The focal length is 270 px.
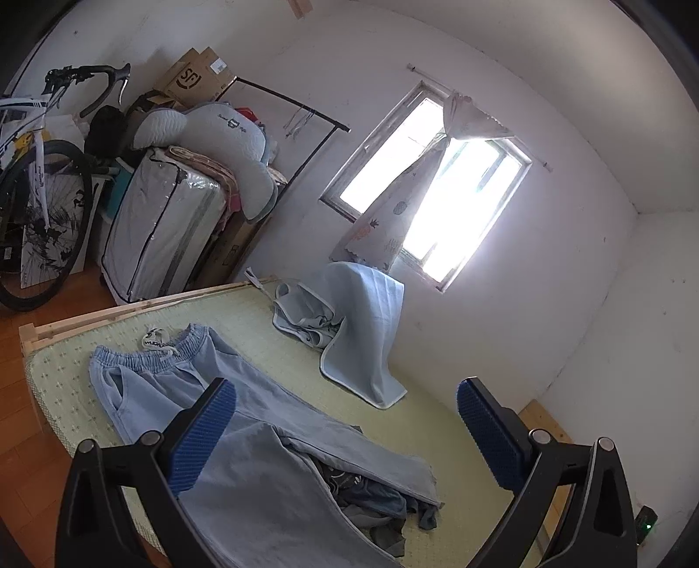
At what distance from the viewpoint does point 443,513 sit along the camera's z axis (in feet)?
2.129

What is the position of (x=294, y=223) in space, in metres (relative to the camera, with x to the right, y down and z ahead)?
(-0.321, -0.486, 1.608)

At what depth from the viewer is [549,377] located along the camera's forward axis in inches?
58.35

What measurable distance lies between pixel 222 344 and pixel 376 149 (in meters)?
1.476

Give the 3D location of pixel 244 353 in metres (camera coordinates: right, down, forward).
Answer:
(-0.320, 0.166, 0.801)

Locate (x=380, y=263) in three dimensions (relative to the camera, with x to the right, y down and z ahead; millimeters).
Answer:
(195, -213, 1503)

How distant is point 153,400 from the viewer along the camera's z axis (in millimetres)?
400

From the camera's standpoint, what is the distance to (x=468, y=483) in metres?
0.909

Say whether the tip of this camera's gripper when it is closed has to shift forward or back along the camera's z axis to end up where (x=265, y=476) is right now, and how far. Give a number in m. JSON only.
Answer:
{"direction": "forward", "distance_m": 0.280}

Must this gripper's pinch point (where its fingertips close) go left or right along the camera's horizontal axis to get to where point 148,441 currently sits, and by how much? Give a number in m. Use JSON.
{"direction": "left", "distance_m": 0.062}

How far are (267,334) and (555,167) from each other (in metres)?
2.167

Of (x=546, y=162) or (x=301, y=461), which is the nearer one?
(x=301, y=461)

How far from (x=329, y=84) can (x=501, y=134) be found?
1.230 metres

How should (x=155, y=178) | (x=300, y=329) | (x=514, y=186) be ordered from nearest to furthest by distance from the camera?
(x=155, y=178), (x=300, y=329), (x=514, y=186)

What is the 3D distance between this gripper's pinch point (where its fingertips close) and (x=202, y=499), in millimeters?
434

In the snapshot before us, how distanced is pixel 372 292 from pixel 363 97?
4.376 feet

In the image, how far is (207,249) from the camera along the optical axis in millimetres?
1329

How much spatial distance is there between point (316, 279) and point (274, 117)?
1140mm

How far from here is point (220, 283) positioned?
4.901ft

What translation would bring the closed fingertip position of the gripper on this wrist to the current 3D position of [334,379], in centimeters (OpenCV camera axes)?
(-4.3, 27.4, 89.8)

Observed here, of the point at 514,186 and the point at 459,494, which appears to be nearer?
the point at 459,494

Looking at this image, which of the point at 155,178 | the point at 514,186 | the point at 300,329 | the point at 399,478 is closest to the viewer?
the point at 399,478

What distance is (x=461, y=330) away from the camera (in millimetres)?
1573

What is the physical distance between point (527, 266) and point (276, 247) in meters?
1.646

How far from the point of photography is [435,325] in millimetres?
1596

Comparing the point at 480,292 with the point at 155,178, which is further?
the point at 480,292

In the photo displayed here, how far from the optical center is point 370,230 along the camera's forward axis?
4.841 ft
